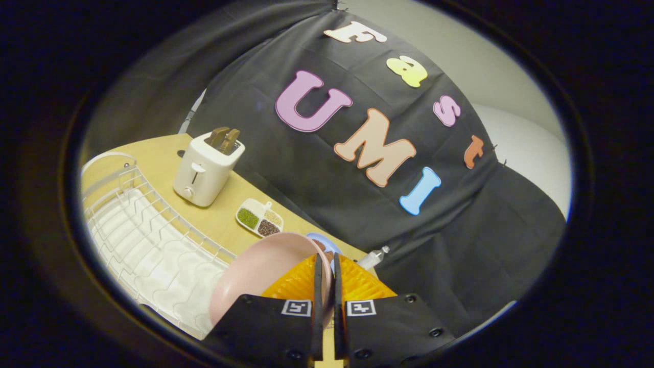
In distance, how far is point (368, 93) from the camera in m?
0.639

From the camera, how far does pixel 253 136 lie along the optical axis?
0.670m

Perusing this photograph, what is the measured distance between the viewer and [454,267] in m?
0.708

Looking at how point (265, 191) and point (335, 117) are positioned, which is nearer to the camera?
point (335, 117)

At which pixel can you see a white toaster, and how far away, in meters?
[207, 171], 0.315 meters

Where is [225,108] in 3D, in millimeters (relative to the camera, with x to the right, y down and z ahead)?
(-507, -456, 589)

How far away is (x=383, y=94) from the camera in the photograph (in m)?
0.643

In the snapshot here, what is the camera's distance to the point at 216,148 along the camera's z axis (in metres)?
0.364

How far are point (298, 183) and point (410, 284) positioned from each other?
3.317 ft

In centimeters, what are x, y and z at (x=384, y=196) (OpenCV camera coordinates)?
(27.5, 3.3, 82.2)

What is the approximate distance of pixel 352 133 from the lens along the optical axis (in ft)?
2.311

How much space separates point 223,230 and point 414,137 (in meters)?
0.904

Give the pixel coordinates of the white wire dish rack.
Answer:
[148, 240]

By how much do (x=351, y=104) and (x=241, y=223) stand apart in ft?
2.282

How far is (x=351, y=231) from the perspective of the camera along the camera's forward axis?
869mm

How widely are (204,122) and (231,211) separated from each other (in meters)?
0.589

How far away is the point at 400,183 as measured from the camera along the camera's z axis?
2.642ft

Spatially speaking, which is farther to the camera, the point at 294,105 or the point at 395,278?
the point at 395,278

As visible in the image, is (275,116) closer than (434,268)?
Yes

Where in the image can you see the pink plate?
(265, 270)
